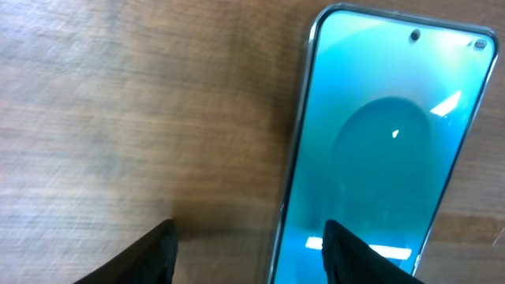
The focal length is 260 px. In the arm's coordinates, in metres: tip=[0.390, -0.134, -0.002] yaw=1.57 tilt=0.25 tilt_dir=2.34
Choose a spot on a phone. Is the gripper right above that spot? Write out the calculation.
Phone: at (398, 66)
Where the gripper would land: (246, 220)
Offset right in the picture: about 0.051 m
Offset up in the picture: about 0.060 m
Picture right, in the arm's axes = (cos(yaw), sin(yaw)) = (cos(1.57), sin(1.57)) = (0.001, 1.000)
Picture up, in the arm's axes = (-sin(yaw), cos(yaw)) = (-1.000, 0.001)
Move = offset right * picture right + offset up * picture up = 0.051 * (0.001, 1.000) + 0.060 * (-1.000, 0.001) = (-0.060, 0.051) m
Goal = tip + move = (0.390, -0.134) + (-0.060, 0.051) = (0.330, -0.083) m
Length of the move = sqrt((-0.060)^2 + 0.051^2) = 0.079 m
Lined up (within 0.02 m)? 0.079 >= 0.02, so no
